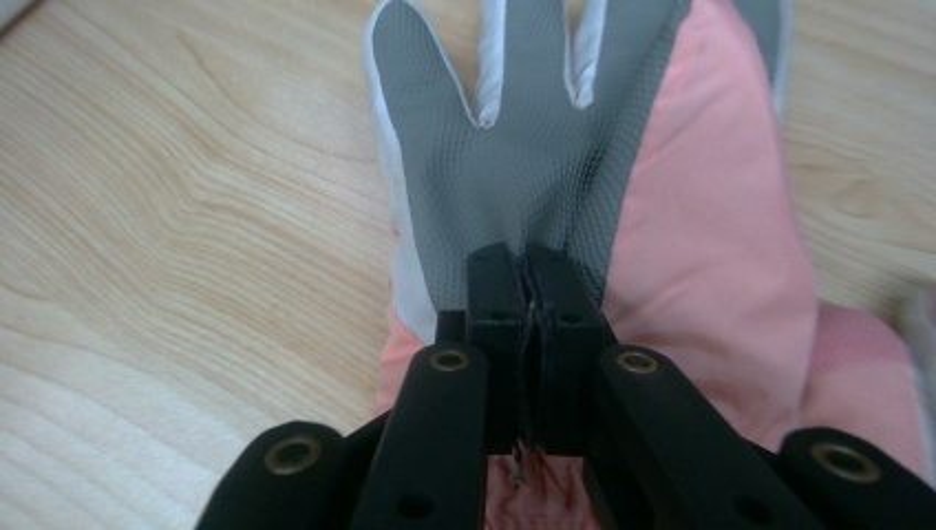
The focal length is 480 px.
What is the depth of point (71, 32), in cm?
17.5
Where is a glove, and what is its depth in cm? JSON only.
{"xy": [605, 160], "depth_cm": 12.8}
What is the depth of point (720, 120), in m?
0.121
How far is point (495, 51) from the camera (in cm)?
15.6
